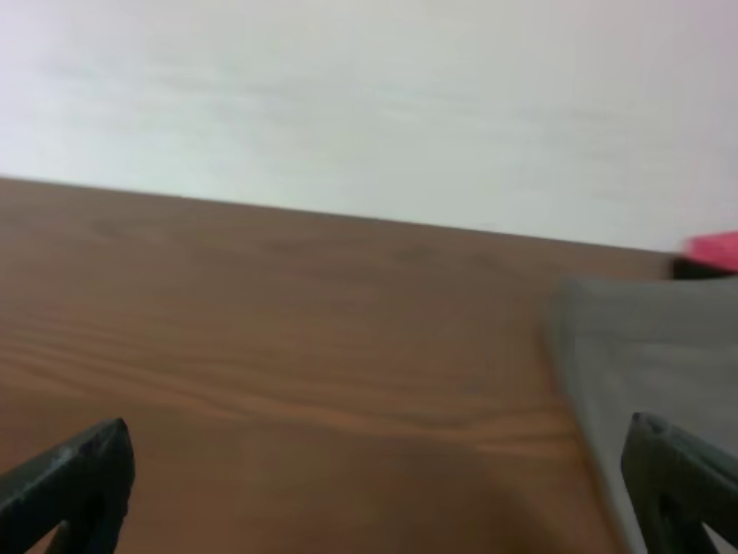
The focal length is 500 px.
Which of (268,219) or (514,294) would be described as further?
(268,219)

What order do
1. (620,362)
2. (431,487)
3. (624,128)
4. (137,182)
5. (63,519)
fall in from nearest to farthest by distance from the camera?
(63,519) < (431,487) < (620,362) < (624,128) < (137,182)

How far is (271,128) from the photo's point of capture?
566 mm

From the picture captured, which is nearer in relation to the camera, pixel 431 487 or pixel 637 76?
pixel 431 487

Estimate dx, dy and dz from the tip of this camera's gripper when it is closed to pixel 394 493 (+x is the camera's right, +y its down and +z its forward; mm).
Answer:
(14, 89, 190)

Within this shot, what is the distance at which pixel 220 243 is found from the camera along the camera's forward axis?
1.721 feet

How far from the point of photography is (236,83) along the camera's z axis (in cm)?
54.7

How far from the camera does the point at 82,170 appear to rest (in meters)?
0.618

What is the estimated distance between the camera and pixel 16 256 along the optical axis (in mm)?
471

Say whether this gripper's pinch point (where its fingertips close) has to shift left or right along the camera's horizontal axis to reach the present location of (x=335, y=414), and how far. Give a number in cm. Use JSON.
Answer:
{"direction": "left", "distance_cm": 2.3}

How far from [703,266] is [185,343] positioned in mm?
484

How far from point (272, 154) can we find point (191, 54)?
0.134 meters

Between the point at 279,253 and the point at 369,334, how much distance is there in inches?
6.28

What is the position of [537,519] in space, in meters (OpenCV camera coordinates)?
(0.094, 0.136, 0.278)

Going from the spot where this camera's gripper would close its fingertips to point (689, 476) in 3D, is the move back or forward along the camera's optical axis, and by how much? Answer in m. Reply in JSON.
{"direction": "back", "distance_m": 0.022}

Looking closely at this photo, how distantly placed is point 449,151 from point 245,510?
1.385ft

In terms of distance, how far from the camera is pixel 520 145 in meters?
0.545

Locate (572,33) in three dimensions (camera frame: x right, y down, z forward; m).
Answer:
(0.202, -0.241, 0.487)

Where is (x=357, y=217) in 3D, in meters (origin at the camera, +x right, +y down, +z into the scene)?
(-0.014, -0.072, 0.606)

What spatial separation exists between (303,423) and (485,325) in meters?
0.189

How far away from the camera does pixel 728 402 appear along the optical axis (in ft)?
1.090

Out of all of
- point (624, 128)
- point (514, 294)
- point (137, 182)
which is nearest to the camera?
point (514, 294)

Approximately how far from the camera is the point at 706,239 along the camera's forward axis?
0.518m

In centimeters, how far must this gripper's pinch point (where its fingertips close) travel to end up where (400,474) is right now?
21.8

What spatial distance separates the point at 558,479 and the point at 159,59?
0.556 meters

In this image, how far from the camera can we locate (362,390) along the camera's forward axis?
13.99 inches

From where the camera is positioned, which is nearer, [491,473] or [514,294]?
[491,473]
